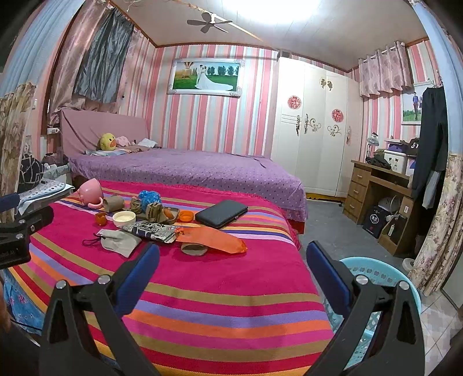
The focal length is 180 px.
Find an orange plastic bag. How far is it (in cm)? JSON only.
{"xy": [211, 237], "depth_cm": 33.4}
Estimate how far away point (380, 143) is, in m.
1.850
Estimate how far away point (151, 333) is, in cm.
14.2
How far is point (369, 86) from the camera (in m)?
1.845
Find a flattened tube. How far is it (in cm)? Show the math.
Location: (194, 249)
Opposite edges: (180, 249), (207, 250)
Span in the image = √((207 - 180)² + (250 - 249)²) = 27 px
Actual span ≈ 4.9 cm
Distance = focal length × actual span / span in the image = 180 × 4.9 / 27 = 32.7 cm
